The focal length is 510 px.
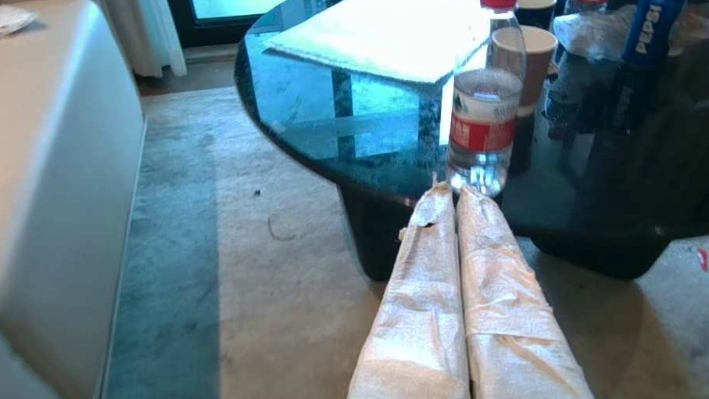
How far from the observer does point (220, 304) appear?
39.89 inches

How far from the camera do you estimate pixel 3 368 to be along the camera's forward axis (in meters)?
0.500

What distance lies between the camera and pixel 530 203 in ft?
1.721

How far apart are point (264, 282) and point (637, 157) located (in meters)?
0.738

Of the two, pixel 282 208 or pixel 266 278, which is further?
pixel 282 208

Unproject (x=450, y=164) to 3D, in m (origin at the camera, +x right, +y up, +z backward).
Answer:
(0.100, 0.035, -0.520)

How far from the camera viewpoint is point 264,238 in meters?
1.153

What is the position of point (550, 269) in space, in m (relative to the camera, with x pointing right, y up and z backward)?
(0.414, -0.148, -1.024)

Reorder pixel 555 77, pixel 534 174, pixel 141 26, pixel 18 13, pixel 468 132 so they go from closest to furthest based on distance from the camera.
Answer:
1. pixel 468 132
2. pixel 534 174
3. pixel 555 77
4. pixel 18 13
5. pixel 141 26

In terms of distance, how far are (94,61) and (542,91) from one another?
0.760 m

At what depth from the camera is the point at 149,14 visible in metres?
1.642

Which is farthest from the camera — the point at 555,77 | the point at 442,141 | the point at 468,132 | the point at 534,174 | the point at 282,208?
the point at 282,208

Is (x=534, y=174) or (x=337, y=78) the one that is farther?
(x=337, y=78)

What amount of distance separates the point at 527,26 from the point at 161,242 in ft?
2.895

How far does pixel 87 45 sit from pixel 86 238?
0.383 m

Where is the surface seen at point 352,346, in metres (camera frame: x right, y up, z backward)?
(-0.002, -0.270, -0.912)

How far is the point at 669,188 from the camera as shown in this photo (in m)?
0.534

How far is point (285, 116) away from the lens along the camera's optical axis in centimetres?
68.5

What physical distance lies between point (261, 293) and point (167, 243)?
0.906 feet

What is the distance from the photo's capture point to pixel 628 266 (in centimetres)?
95.7

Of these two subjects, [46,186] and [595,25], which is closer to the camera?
[46,186]

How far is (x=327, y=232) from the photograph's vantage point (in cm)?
115.8

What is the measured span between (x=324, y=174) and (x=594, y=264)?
691 mm
